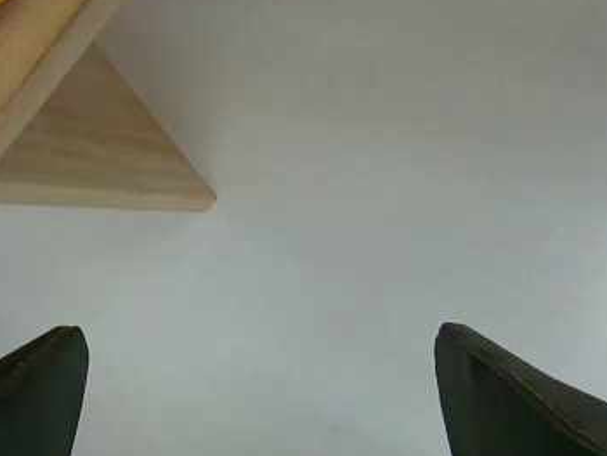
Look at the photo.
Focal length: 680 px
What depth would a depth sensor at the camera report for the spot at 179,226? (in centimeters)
45.8
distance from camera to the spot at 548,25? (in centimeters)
37.5
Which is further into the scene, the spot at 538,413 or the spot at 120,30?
spot at 120,30
